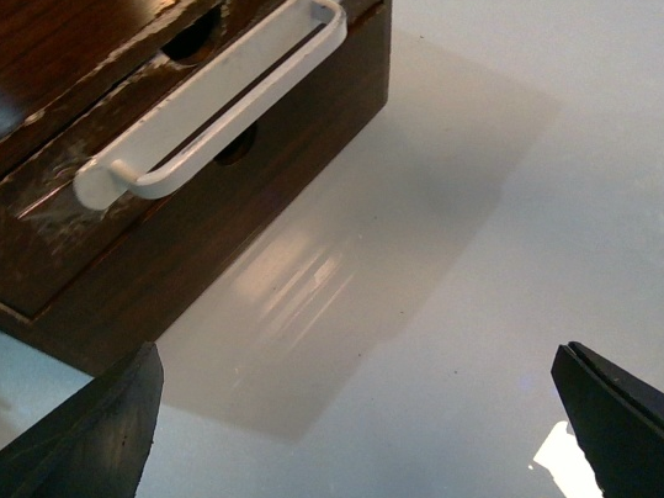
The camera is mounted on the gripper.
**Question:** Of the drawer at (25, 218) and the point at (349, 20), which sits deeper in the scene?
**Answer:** point at (349, 20)

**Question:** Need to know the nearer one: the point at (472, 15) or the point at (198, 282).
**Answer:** point at (198, 282)

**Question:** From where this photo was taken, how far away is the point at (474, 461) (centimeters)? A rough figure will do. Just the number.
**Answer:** 32

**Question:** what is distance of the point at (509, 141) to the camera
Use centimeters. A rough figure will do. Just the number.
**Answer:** 45

